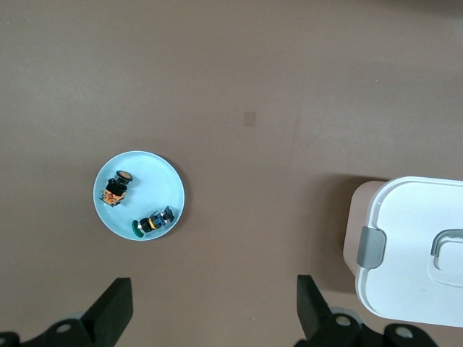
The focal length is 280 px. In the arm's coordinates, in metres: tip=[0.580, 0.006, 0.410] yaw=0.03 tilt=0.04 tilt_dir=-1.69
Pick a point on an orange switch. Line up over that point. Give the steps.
Orange switch: pixel (116, 189)
Spot straight below the gripper: (230, 181)
Gap right in the image ≈ -0.224 m
Gap up in the image ≈ -0.008 m
Image right, in the arm's axes = (cos(yaw), sin(yaw)) = (cos(0.03), sin(0.03)) = (1.000, 0.030)
Image up, in the arm's axes = (-sin(yaw), cos(yaw)) = (-0.030, 1.000)
Move = gap right × image right + gap up × image up = -0.224 × (1.000, 0.030) + (-0.008) × (-0.030, 1.000) = (-0.224, -0.015) m
Target = tip + move = (0.580, 0.006) + (-0.224, -0.015) = (0.356, -0.009) m
Length of the move = √((-0.224)² + (-0.015)²) = 0.225 m
Lined up before the move (within 0.02 m)? 0.225 ≥ 0.02, so no
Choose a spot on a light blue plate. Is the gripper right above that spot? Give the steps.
Light blue plate: pixel (163, 181)
Spot straight below the gripper: (230, 181)
Gap right in the image ≈ -0.138 m
Gap up in the image ≈ 0.002 m
Image right, in the arm's axes = (cos(yaw), sin(yaw)) = (cos(0.03), sin(0.03)) = (1.000, 0.030)
Image up, in the arm's axes = (-sin(yaw), cos(yaw)) = (-0.030, 1.000)
Move = gap right × image right + gap up × image up = -0.138 × (1.000, 0.030) + 0.002 × (-0.030, 1.000) = (-0.138, -0.002) m
Target = tip + move = (0.580, 0.006) + (-0.138, -0.002) = (0.442, 0.004) m
Length of the move = √((-0.138)² + (-0.002)²) = 0.138 m
Lined up (within 0.02 m)? 0.138 ≥ 0.02, so no
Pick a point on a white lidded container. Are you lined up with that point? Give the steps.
White lidded container: pixel (416, 249)
Spot straight below the gripper: (230, 181)
Gap right in the image ≈ 0.294 m
Gap up in the image ≈ -0.093 m
Image right, in the arm's axes = (cos(yaw), sin(yaw)) = (cos(0.03), sin(0.03)) = (1.000, 0.030)
Image up, in the arm's axes = (-sin(yaw), cos(yaw)) = (-0.030, 1.000)
Move = gap right × image right + gap up × image up = 0.294 × (1.000, 0.030) + (-0.093) × (-0.030, 1.000) = (0.297, -0.084) m
Target = tip + move = (0.580, 0.006) + (0.297, -0.084) = (0.877, -0.078) m
Length of the move = √(0.297² + (-0.084)²) = 0.309 m
Lined up (within 0.02 m)? 0.309 ≥ 0.02, so no
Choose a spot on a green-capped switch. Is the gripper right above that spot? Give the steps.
Green-capped switch: pixel (153, 223)
Spot straight below the gripper: (230, 181)
Gap right in the image ≈ -0.151 m
Gap up in the image ≈ -0.075 m
Image right, in the arm's axes = (cos(yaw), sin(yaw)) = (cos(0.03), sin(0.03)) = (1.000, 0.030)
Image up, in the arm's axes = (-sin(yaw), cos(yaw)) = (-0.030, 1.000)
Move = gap right × image right + gap up × image up = -0.151 × (1.000, 0.030) + (-0.075) × (-0.030, 1.000) = (-0.149, -0.080) m
Target = tip + move = (0.580, 0.006) + (-0.149, -0.080) = (0.431, -0.074) m
Length of the move = √((-0.149)² + (-0.080)²) = 0.169 m
Lined up (within 0.02 m)? 0.169 ≥ 0.02, so no
